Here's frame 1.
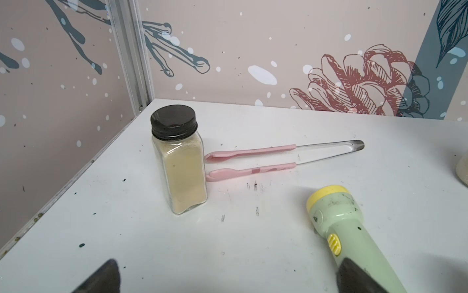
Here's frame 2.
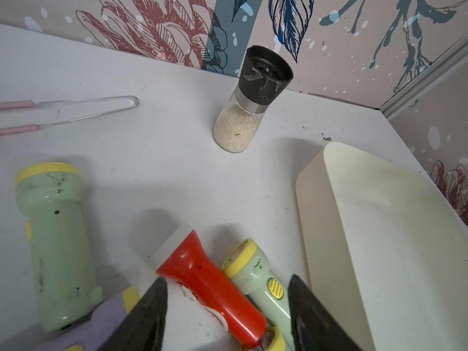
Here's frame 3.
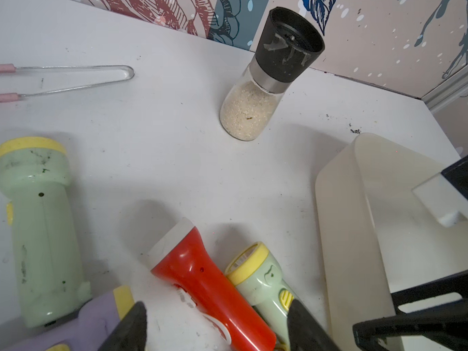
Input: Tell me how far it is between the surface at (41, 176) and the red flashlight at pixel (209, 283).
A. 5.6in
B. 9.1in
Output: A
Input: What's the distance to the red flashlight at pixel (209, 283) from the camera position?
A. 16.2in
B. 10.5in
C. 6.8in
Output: C
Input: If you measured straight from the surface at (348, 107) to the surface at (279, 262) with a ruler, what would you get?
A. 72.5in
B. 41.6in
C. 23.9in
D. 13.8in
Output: D
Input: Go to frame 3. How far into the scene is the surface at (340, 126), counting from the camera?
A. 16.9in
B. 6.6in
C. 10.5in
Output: A
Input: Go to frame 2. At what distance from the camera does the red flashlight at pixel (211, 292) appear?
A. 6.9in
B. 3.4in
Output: A
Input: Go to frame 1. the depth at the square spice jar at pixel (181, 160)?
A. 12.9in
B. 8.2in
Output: B
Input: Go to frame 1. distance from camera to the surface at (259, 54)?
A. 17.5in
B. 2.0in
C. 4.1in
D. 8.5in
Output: A
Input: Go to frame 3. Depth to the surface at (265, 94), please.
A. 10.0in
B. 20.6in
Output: A
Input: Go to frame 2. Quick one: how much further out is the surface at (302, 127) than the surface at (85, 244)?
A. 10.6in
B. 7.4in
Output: A
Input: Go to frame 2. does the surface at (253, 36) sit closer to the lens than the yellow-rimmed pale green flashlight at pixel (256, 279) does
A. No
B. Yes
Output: A
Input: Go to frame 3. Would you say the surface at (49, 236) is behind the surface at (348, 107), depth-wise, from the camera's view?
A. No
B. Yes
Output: A
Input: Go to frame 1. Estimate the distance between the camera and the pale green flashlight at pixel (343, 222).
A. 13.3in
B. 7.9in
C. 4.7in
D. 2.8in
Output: B
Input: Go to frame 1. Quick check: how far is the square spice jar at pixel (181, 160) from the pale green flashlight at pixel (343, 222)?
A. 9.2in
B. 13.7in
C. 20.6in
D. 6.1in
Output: D
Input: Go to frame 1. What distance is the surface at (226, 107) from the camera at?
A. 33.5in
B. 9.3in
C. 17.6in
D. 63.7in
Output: C
